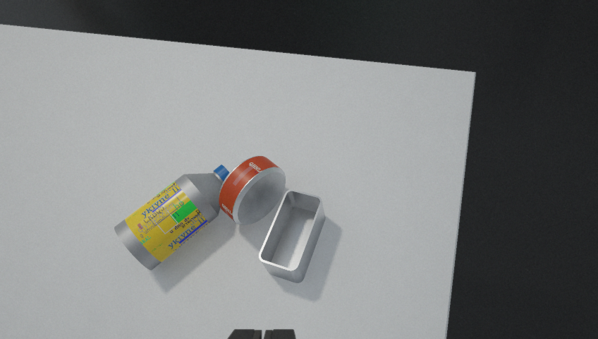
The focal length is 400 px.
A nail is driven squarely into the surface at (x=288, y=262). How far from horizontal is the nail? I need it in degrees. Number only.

90

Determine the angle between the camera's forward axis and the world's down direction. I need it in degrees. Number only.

33

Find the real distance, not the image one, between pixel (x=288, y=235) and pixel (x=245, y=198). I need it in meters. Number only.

0.08

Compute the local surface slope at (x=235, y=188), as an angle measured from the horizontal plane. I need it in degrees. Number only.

27

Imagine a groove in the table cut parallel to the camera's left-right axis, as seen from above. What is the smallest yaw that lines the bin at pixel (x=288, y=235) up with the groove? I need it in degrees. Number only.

69

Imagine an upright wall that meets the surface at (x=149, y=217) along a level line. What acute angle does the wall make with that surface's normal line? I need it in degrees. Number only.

5

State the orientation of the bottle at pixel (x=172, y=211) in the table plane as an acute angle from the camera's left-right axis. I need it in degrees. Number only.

42

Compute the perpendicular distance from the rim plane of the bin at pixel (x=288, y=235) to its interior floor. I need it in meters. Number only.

0.04

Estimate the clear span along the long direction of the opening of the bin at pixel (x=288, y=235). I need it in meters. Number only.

0.09

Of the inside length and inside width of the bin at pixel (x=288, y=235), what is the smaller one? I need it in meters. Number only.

0.04

